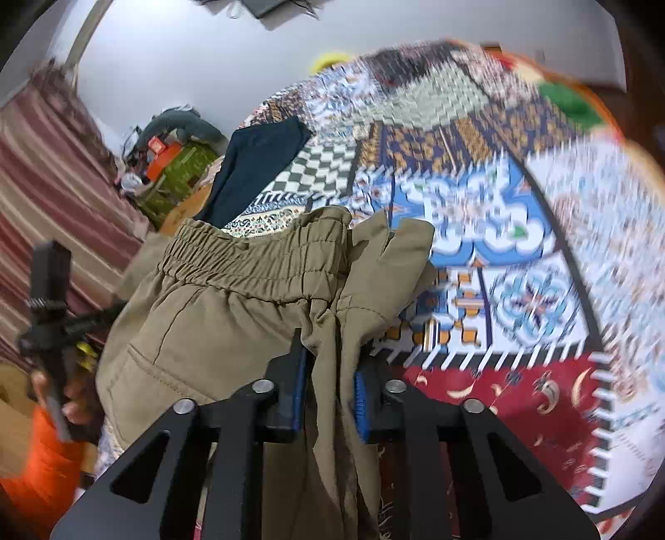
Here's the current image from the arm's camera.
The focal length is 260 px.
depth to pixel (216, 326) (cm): 14
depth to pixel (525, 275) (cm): 13
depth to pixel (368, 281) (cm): 12
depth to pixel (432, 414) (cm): 6
